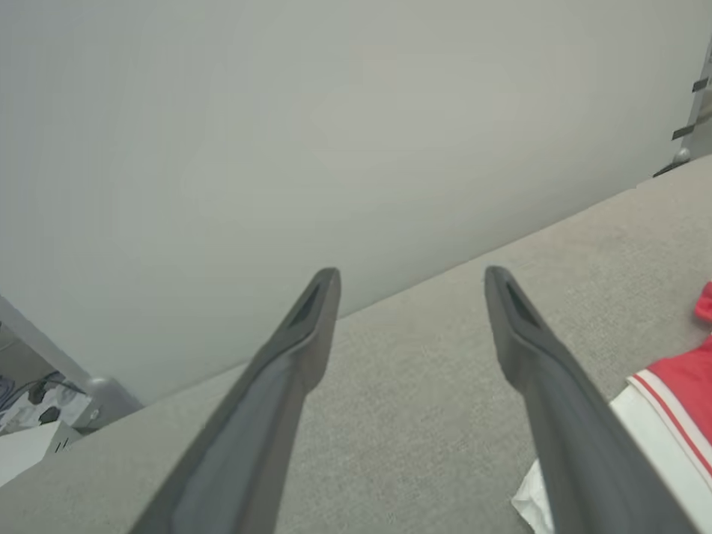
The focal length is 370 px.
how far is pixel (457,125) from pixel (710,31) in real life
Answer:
53.4 cm.
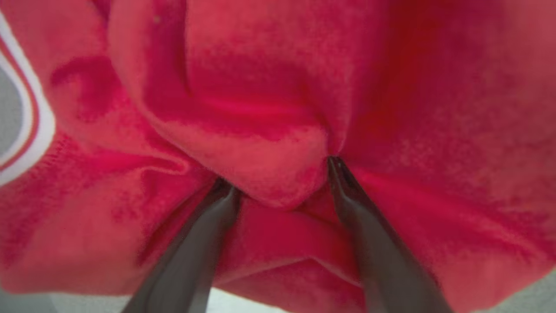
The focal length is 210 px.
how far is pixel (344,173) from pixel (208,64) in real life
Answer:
7.0 cm.
